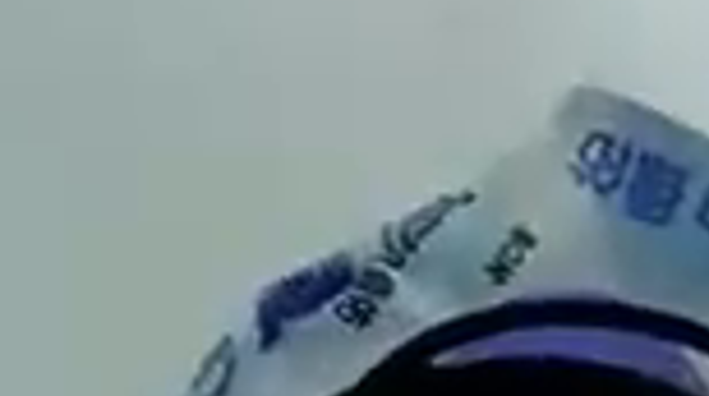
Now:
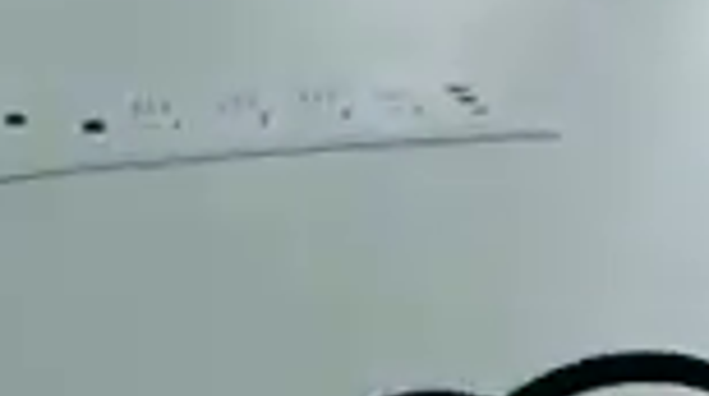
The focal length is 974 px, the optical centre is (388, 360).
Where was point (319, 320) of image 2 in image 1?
[413, 10]
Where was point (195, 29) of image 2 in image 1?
out of view
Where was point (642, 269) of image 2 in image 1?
out of view
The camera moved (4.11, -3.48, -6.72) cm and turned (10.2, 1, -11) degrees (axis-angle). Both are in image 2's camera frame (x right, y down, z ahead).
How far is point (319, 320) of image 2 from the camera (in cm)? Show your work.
Match in image 1: (413, 10)
Lens distortion: too large to triangulate
Estimated depth ≈ 34.8 cm
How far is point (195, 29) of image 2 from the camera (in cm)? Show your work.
Match in image 1: out of view, so can't triangulate
Estimated depth ≈ 47.0 cm
